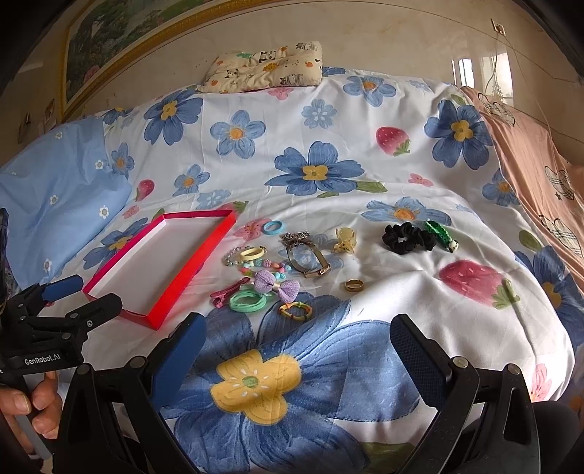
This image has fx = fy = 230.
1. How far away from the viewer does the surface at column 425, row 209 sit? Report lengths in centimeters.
40.9 cm
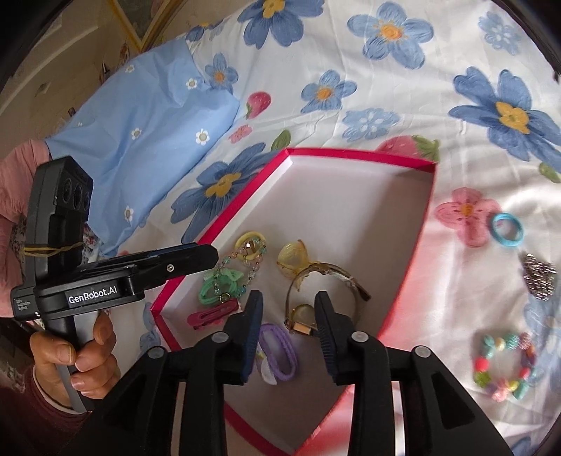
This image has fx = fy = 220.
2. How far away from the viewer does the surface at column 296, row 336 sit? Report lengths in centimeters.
15.7 cm
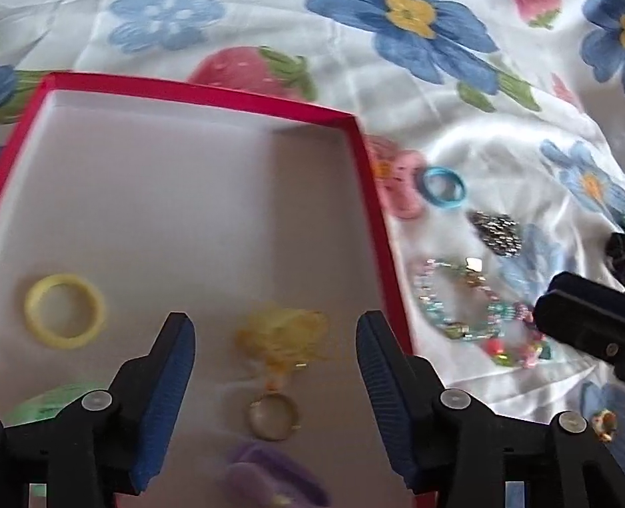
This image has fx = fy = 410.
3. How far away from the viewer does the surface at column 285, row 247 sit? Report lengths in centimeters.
23.1 cm
